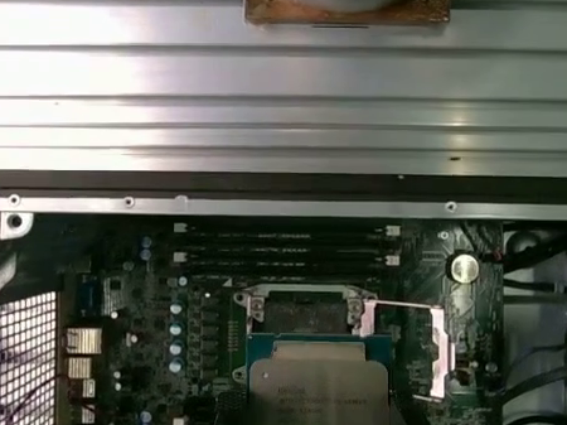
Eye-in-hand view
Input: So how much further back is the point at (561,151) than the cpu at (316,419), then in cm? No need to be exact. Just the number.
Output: 23
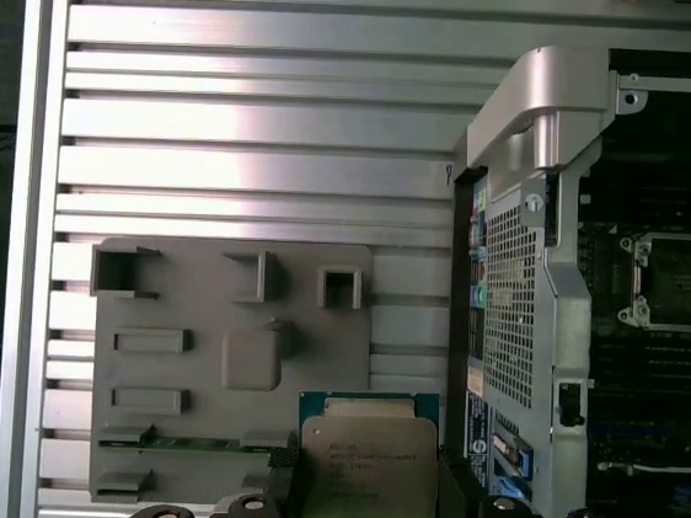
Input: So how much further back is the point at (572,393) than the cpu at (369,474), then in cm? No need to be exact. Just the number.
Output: 7
